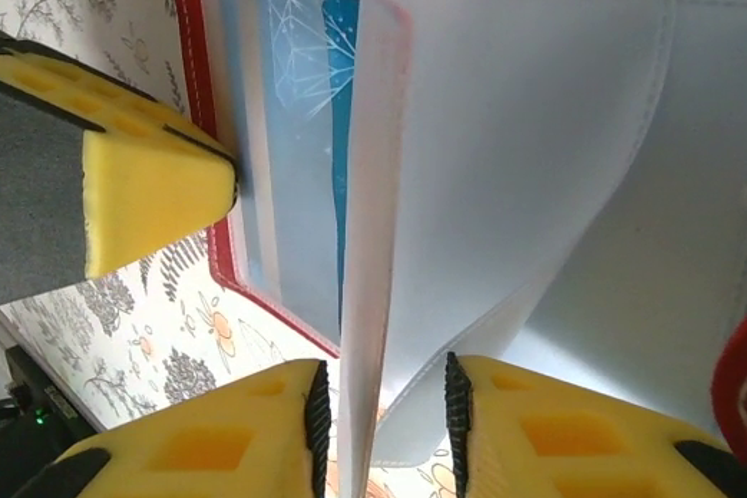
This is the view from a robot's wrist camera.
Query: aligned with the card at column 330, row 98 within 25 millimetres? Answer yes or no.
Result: no
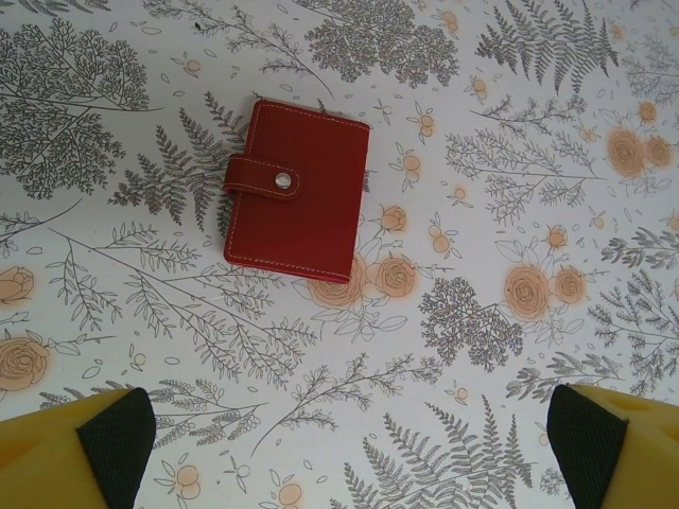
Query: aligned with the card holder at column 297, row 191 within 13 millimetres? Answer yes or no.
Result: no
